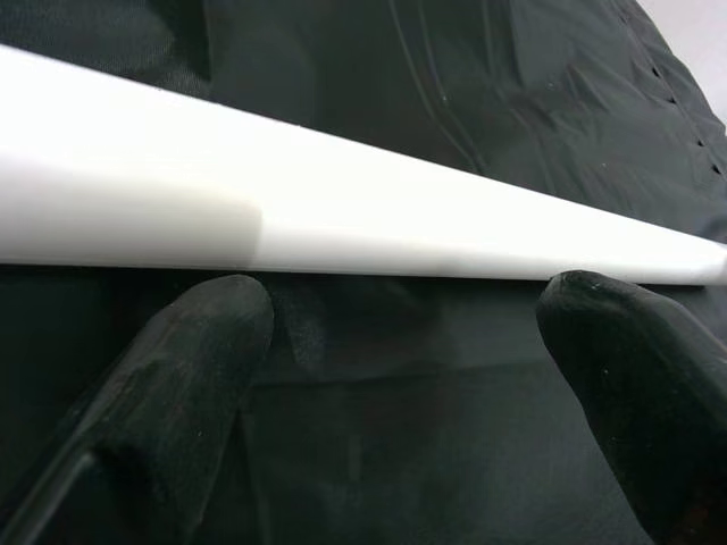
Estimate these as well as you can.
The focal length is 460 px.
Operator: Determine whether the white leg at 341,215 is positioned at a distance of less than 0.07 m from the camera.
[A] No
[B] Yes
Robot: A
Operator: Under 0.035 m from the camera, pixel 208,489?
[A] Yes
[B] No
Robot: B
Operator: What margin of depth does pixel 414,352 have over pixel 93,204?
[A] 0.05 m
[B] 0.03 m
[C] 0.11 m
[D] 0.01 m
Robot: A
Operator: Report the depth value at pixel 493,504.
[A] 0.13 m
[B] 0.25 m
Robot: A
